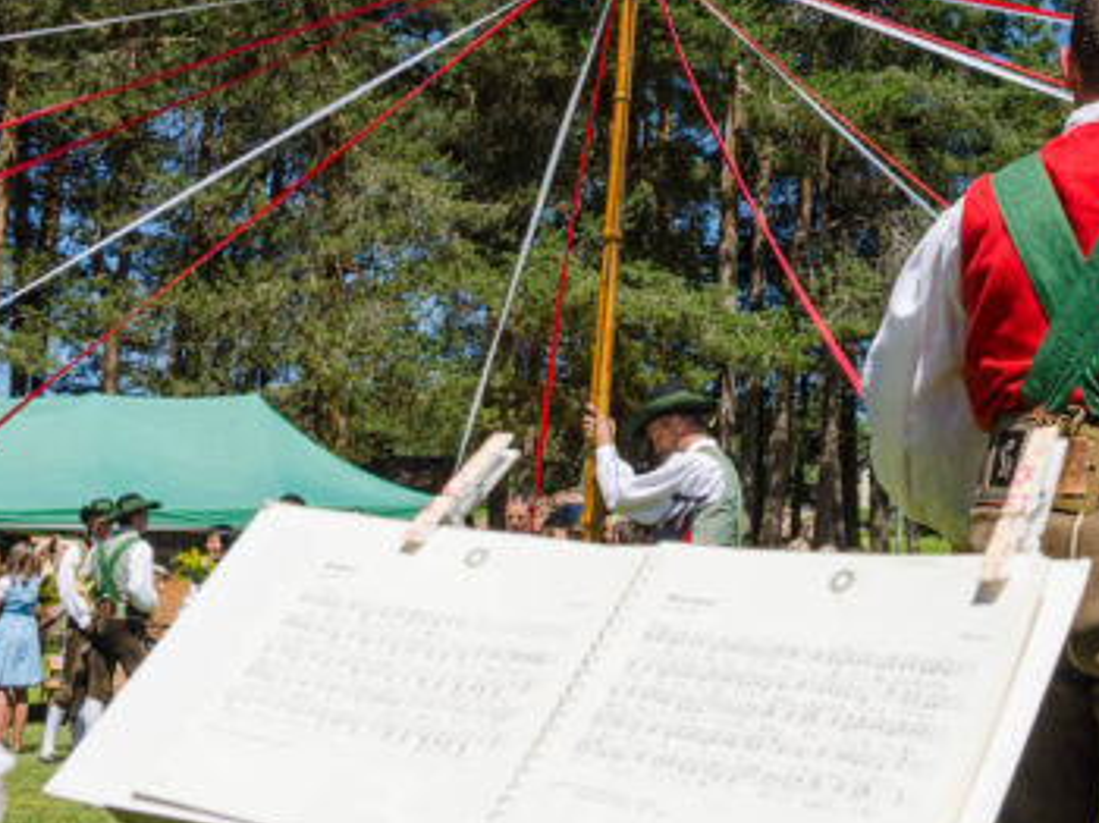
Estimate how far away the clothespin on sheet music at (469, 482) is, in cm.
260.2
